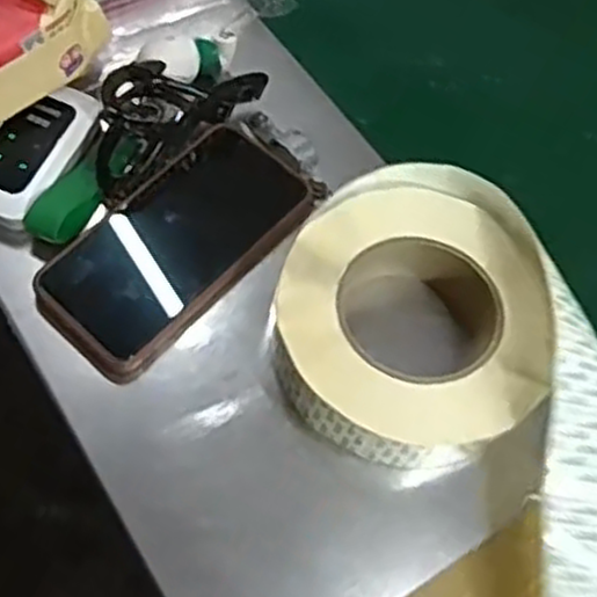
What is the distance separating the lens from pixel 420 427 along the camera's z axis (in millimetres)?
427

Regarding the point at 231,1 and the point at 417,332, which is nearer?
the point at 417,332

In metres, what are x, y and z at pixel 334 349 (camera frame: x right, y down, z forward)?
(0.016, 0.024, 0.440)

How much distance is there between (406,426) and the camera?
0.427 meters

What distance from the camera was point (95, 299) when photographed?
461mm

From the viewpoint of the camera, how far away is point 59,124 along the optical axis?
1.639 ft

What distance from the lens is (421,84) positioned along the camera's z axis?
59.7 centimetres

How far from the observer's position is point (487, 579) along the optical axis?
43.4cm

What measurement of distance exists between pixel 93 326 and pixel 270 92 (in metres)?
0.194

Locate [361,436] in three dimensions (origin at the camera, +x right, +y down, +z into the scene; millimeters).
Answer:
(28, 65, 426)

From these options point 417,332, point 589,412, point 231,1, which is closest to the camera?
point 589,412

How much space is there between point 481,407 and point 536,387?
0.027 m

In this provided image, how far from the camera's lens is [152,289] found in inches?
18.06

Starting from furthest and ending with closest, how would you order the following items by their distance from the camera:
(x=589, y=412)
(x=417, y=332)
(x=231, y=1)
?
1. (x=231, y=1)
2. (x=417, y=332)
3. (x=589, y=412)

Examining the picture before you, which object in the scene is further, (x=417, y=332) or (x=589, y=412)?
(x=417, y=332)

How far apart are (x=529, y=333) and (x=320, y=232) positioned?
4.46 inches

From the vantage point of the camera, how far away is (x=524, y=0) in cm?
62.8

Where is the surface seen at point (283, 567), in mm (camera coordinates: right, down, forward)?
(-9, 130, 431)

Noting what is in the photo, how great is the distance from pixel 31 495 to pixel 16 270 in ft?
2.222

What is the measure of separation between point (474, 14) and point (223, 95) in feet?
0.722

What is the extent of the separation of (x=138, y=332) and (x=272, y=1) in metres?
0.264

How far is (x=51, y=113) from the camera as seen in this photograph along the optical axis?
505mm
